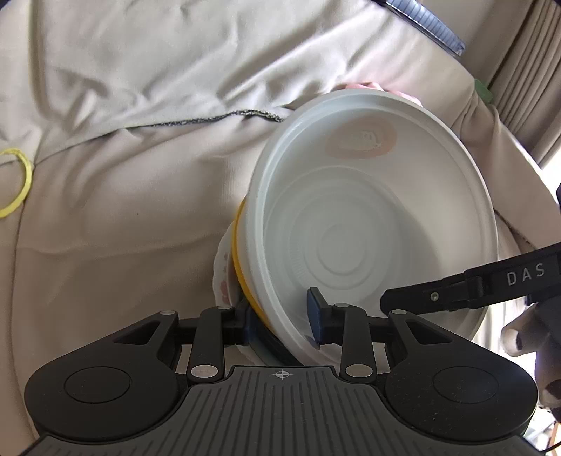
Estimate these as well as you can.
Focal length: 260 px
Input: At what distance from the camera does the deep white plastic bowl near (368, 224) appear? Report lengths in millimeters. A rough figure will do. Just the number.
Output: 158
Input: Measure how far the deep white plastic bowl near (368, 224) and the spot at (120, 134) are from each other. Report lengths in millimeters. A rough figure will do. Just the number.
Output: 334
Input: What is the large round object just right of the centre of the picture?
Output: It is a white bowl tilted on its side.
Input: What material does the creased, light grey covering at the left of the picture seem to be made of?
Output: Fabric
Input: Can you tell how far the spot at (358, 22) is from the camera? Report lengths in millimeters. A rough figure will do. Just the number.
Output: 351
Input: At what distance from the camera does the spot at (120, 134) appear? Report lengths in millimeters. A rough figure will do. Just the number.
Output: 297
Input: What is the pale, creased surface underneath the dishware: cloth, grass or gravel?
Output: Cloth
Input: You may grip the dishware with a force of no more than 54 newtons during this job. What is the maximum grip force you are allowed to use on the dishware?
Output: 54 newtons
